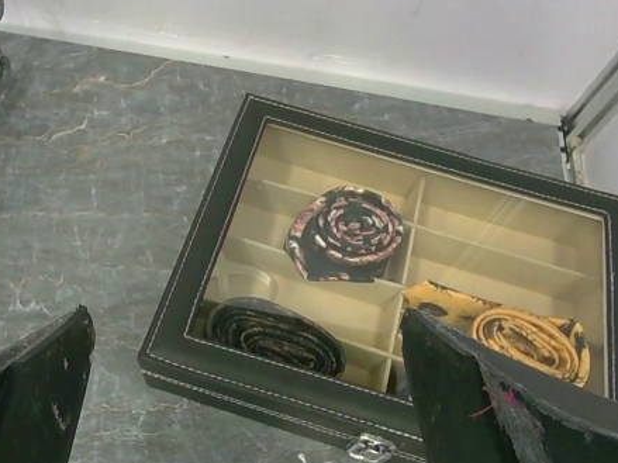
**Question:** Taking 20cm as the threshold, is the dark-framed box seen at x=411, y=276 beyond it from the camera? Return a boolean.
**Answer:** True

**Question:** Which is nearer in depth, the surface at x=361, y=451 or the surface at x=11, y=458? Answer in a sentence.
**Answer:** Of the surface at x=11, y=458 and the surface at x=361, y=451, the one nearer the lens is the surface at x=11, y=458.

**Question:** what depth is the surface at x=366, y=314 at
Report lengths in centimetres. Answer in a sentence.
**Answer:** From the viewpoint of this photo, the surface at x=366, y=314 is 46.4cm away.

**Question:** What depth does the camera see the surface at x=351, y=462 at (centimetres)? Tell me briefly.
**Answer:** The depth of the surface at x=351, y=462 is 41.1cm.

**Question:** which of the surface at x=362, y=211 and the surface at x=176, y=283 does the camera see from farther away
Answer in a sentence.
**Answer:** Given the surface at x=362, y=211 and the surface at x=176, y=283, the farther one from the lens is the surface at x=362, y=211.

